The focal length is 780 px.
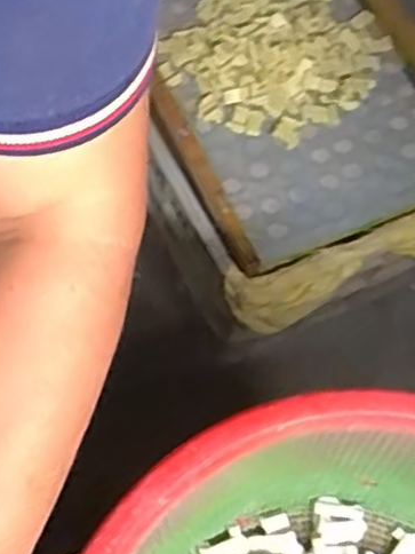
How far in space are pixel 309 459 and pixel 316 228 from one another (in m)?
0.522

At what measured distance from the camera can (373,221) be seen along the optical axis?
1.074m

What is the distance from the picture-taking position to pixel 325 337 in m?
1.278

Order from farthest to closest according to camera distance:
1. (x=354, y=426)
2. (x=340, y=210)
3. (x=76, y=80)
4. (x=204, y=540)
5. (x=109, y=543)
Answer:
(x=340, y=210), (x=204, y=540), (x=354, y=426), (x=109, y=543), (x=76, y=80)

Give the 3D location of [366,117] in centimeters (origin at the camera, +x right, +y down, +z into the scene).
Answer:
(23.9, -24.1, 119.5)

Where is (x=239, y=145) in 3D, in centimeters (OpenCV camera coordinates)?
(4.6, -19.0, 113.2)

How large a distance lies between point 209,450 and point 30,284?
9.69 inches

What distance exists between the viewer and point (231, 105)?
1135 mm

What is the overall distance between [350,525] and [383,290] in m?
0.619

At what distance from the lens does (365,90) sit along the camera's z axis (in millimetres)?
1164

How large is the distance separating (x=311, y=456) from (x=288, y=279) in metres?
0.458

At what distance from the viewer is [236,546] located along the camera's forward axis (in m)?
0.619

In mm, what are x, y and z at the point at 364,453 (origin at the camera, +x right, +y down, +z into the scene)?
(115, 131, 600)

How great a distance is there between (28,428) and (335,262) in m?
0.777

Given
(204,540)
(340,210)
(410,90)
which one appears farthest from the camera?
(410,90)

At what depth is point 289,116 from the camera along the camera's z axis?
3.731 feet

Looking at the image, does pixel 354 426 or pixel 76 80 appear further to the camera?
pixel 354 426

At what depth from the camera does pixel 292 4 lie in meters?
1.252

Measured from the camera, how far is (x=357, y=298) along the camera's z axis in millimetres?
1224

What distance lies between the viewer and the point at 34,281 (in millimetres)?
304

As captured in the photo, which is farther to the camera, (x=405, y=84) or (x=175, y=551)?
(x=405, y=84)

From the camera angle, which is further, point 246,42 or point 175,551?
point 246,42

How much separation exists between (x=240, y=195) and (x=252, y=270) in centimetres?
14.1
